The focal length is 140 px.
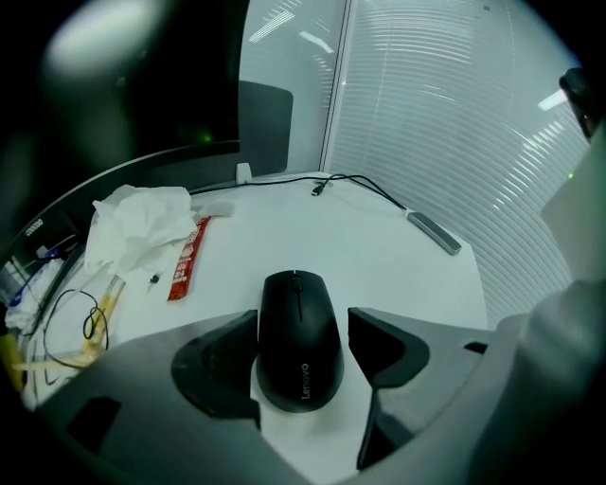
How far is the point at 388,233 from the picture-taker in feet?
0.798

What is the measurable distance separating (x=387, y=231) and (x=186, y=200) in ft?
1.143

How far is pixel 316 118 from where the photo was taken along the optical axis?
44.4 centimetres

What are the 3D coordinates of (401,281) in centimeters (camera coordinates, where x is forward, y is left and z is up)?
(15.9, -12.3, -5.1)

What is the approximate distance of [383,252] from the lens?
0.656 ft

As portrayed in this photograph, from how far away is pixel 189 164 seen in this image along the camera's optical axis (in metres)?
0.240

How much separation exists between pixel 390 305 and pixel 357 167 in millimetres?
537

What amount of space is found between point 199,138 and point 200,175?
0.187 m

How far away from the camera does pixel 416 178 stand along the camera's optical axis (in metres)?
0.379

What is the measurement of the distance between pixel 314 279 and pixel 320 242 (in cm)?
9.0

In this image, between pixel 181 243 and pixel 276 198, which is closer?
pixel 181 243

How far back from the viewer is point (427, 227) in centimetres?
26.7

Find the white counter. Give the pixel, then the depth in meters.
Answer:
[379,261], 0.183 meters

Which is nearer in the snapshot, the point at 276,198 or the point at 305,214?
the point at 305,214

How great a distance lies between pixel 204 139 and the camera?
13.0 cm

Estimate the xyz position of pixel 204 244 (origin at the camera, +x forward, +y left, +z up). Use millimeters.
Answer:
(173, 138, -4)

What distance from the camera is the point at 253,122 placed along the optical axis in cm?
28.0

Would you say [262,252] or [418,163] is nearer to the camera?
[262,252]
